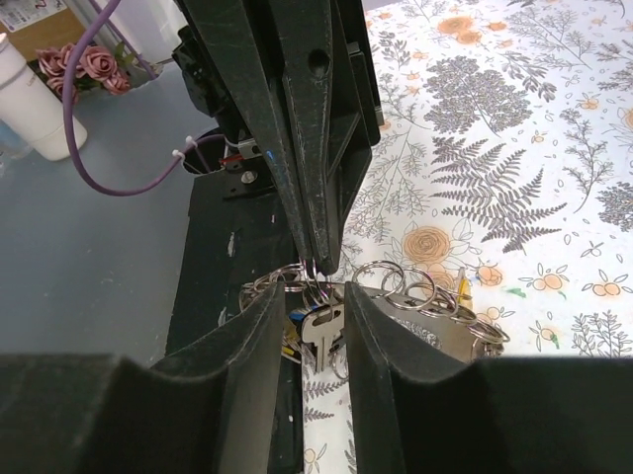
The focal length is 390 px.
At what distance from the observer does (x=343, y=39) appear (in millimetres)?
157

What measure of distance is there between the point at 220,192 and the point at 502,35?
0.40 m

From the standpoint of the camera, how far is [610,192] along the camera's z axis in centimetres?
31.6

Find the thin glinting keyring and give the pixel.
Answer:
(309, 269)

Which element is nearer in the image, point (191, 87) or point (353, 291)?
point (353, 291)

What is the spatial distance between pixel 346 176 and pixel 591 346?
8.20 inches

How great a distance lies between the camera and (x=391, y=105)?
459 mm

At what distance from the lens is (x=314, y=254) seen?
0.496ft

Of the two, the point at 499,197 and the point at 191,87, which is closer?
the point at 499,197

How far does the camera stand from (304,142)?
0.486ft

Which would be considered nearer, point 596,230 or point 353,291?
point 353,291

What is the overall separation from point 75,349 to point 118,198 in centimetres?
20.5

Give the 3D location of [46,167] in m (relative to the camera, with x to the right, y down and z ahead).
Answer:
(-0.424, -0.116, 0.603)

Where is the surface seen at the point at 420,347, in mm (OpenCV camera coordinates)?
(23, 23, 84)

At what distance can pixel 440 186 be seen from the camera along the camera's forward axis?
0.37 m

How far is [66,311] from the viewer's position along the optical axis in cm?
40.7

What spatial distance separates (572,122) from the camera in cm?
36.9

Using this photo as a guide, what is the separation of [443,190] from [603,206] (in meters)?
0.13
